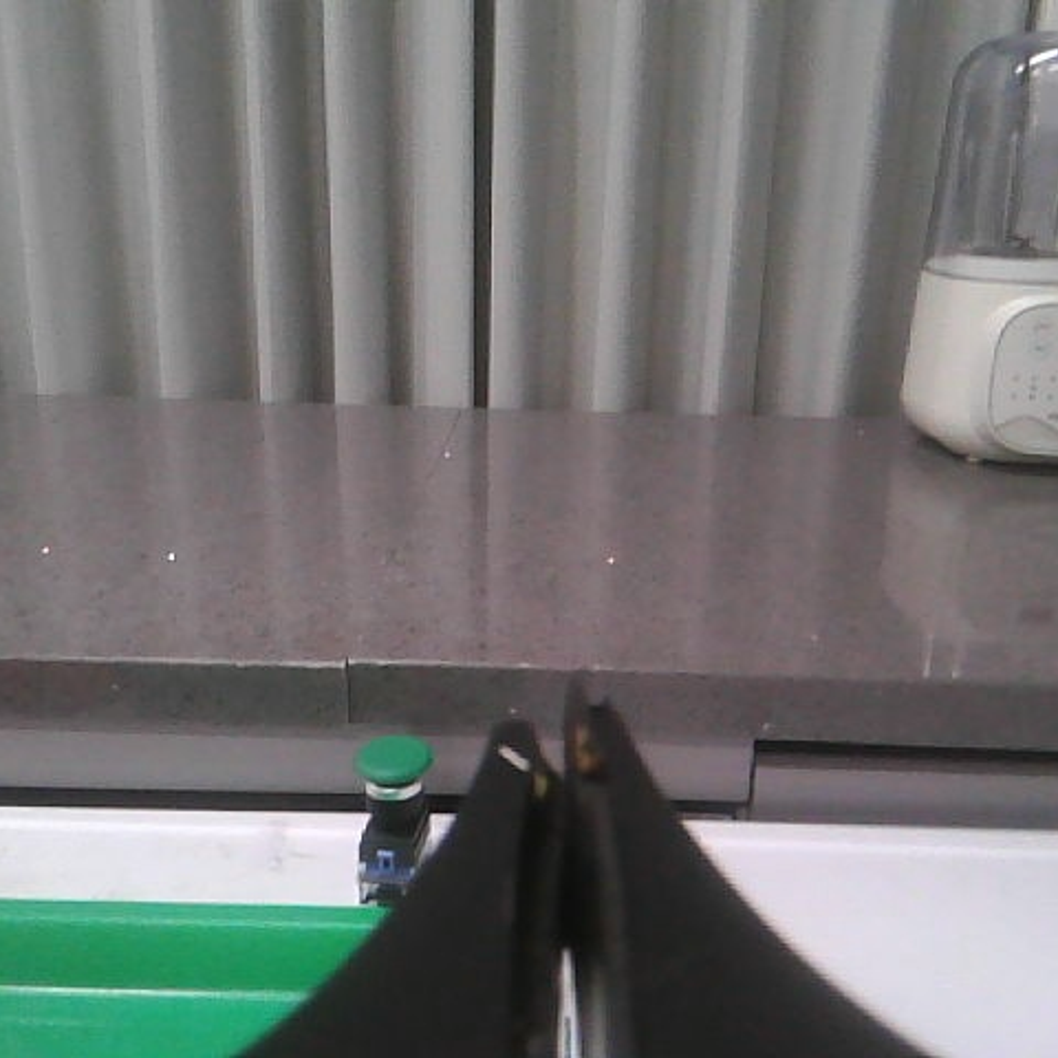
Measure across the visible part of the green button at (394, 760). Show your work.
True span ≈ 3.8 cm
Endpoints: (355, 760), (433, 760)
Span in pixels = 433 - 355 = 78 px
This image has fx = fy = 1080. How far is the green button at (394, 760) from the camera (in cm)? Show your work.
Distance from the camera = focal length · true span / span in pixels = 1080 · 3.8 / 78 = 52.6 cm
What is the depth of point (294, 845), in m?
0.595
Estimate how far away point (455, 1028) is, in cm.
6.3
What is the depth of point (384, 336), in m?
1.196
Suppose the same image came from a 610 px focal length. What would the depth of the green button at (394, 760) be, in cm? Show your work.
Distance from the camera = focal length · true span / span in pixels = 610 · 3.8 / 78 = 29.7 cm
